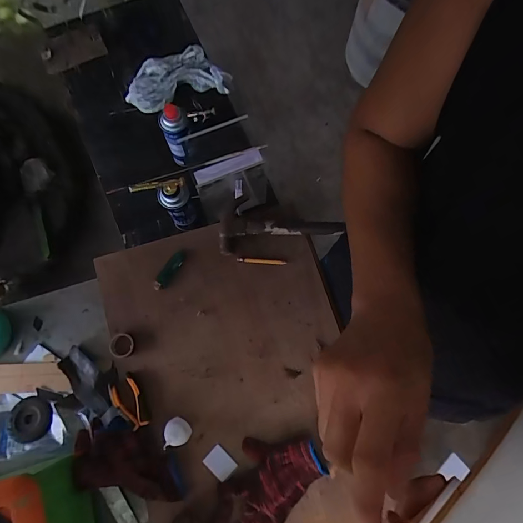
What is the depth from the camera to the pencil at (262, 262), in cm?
70.6
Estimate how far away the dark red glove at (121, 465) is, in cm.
60.3
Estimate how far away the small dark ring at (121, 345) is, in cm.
65.2
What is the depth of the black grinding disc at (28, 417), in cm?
64.4
